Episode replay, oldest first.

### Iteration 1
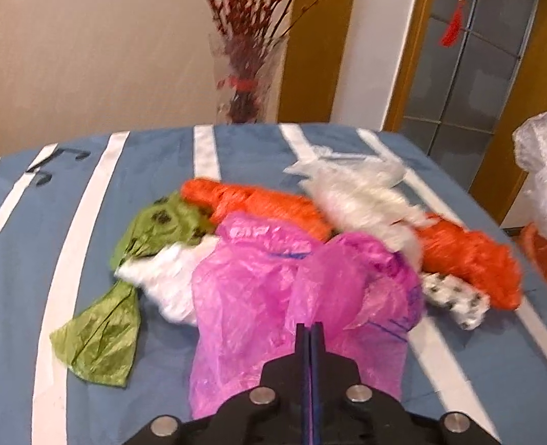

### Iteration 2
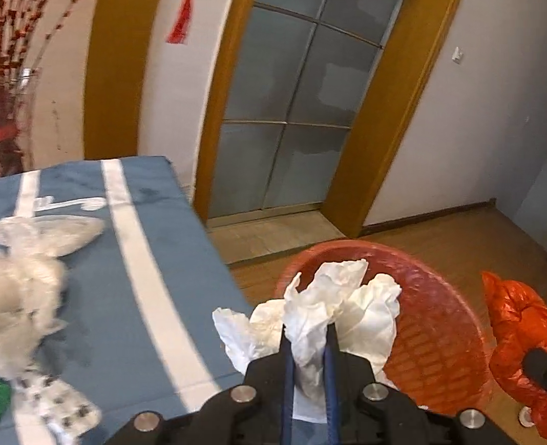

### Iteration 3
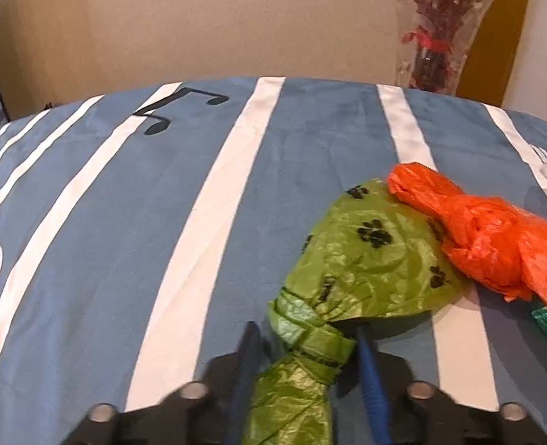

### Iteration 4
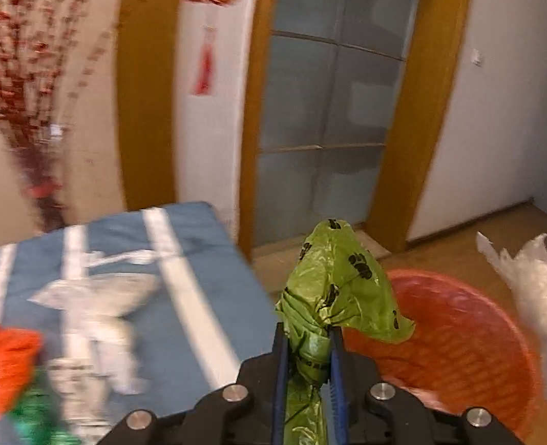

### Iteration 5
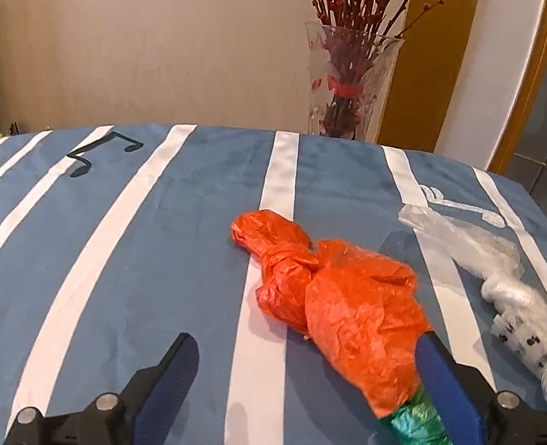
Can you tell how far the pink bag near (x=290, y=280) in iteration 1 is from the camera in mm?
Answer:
144
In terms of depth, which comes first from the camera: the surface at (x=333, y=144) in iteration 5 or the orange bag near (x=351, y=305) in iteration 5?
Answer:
orange bag near (x=351, y=305) in iteration 5
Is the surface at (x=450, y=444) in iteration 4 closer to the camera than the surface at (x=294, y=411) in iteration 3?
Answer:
yes
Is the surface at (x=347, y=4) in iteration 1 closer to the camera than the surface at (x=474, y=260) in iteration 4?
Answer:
yes
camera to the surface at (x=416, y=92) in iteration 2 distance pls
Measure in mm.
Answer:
1311
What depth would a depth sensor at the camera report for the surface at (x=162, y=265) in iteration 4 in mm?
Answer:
372
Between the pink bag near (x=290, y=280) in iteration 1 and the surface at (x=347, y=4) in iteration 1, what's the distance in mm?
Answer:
838
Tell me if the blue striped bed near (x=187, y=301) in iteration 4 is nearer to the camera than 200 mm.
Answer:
no
